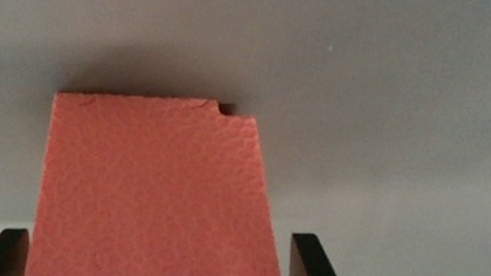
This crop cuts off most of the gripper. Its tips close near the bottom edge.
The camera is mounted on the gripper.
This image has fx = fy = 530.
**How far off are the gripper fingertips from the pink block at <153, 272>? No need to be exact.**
about 4 centimetres

